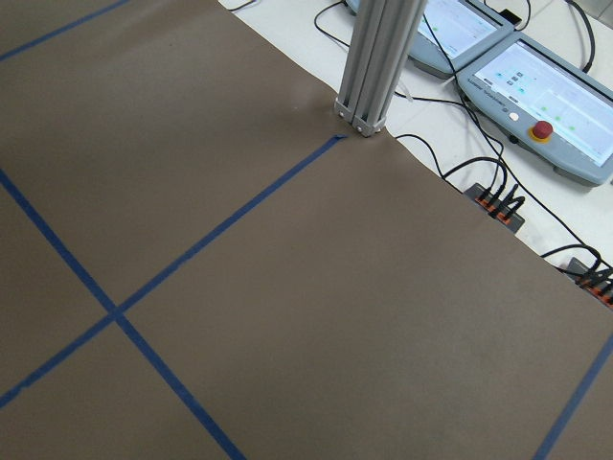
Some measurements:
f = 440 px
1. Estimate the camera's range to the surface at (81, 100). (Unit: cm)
57.8 cm
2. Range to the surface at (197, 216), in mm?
516 mm
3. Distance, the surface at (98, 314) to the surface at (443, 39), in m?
0.740 m
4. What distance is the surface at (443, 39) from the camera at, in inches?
32.4 in
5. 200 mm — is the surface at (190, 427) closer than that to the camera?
no
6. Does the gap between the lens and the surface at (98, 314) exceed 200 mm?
yes
